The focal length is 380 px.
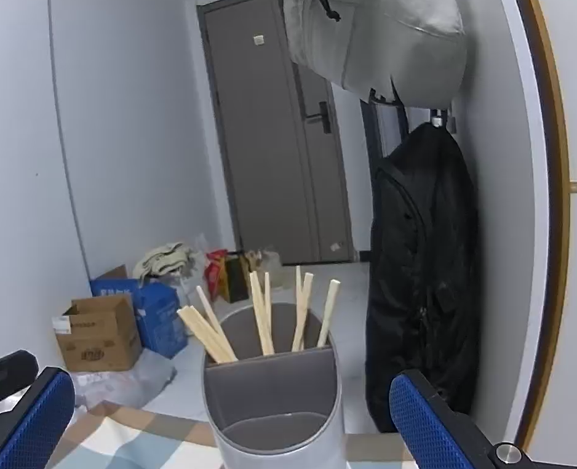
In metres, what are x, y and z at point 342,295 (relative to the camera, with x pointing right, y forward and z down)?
(0.288, 1.973, 0.315)

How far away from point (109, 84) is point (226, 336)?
5.572ft

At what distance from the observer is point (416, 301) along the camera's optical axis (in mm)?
437

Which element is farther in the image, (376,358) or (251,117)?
(251,117)

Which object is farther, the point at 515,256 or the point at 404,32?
the point at 404,32

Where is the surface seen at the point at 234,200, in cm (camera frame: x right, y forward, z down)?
(-38.3, 269.9, -24.6)

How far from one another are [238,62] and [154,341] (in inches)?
78.20

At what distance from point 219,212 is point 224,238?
195mm

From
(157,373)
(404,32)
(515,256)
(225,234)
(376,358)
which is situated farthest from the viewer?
(225,234)

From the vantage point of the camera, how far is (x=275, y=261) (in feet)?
7.20

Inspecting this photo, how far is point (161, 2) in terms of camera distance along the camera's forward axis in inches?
81.88

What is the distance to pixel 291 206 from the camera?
2.60 m

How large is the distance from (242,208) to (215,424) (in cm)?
247.8

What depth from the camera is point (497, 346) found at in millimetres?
380

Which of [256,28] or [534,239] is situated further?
[256,28]

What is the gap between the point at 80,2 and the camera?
1.35 meters

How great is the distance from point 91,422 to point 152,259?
1.18 meters

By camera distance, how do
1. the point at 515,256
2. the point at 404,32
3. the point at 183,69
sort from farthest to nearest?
the point at 183,69, the point at 404,32, the point at 515,256

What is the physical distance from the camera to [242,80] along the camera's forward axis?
249.5 cm

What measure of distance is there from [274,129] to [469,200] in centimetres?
220.1

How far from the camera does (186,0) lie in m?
2.39

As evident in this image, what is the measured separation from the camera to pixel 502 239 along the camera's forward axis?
36.0cm

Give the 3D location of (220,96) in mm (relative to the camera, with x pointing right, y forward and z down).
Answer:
(-461, 2558, -990)
